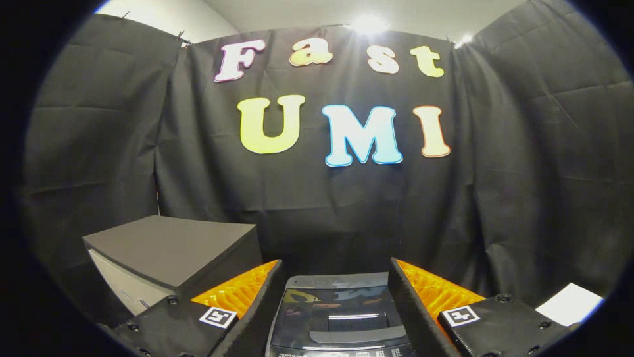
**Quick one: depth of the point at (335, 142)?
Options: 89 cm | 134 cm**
89 cm

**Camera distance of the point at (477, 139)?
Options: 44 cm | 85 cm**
85 cm

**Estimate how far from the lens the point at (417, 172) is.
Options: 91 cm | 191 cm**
91 cm

